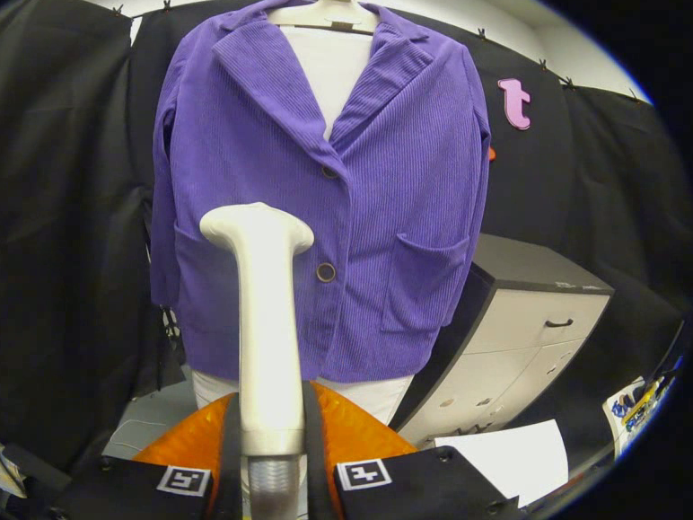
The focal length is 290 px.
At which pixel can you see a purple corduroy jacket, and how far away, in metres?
[356, 198], 0.339 metres

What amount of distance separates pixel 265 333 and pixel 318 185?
24.5 centimetres

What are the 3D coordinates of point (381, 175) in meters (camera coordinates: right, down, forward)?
(0.046, -0.115, 0.341)

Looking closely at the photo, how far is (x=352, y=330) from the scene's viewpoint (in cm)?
37.9

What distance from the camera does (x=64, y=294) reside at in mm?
600

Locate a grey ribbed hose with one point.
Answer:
(272, 513)

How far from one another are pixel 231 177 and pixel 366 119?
7.22 inches

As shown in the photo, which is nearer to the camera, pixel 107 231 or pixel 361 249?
pixel 361 249

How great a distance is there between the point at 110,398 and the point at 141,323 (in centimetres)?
45.0

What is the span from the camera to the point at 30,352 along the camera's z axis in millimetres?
431

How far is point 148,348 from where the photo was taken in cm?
111.0

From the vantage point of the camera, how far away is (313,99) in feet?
0.991

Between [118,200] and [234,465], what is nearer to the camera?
[234,465]

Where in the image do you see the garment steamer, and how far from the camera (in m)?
[265,324], 0.129 m

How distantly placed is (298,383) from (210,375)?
330 mm

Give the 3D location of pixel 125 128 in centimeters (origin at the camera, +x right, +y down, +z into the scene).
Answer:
(-78.4, -60.0, 76.9)

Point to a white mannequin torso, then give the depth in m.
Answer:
[331,64], 0.299 m

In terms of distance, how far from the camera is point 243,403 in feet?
0.344

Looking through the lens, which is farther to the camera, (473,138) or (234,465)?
(473,138)

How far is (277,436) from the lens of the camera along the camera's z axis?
9.4 centimetres

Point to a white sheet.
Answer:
[513, 459]

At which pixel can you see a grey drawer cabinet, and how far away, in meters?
[518, 334], 0.507 meters

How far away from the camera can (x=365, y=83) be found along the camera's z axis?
30.4 centimetres
